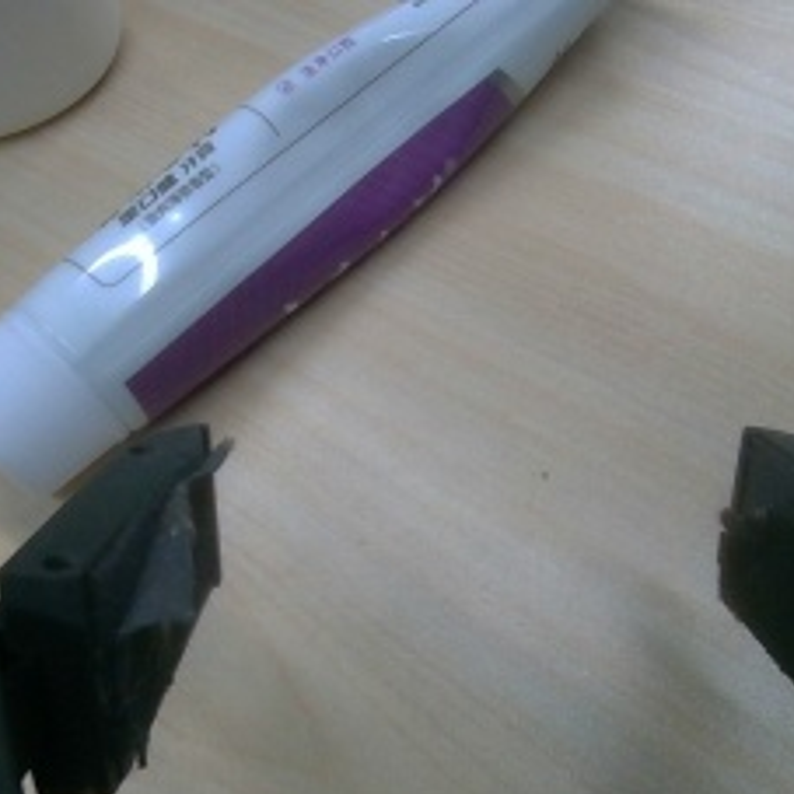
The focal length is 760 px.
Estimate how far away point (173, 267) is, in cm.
13.1
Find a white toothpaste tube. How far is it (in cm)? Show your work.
Pixel: (285, 194)
Edges: (215, 131), (333, 278)
Size in the image = sqrt((333 - 215)**2 + (278 - 131)**2) = 189 px
True size ~ 3.5 cm
Distance from the camera = focal length * true size / size in the image = 760 * 3.5 / 189 = 14.1 cm
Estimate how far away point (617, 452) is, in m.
0.138
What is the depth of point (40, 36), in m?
0.181
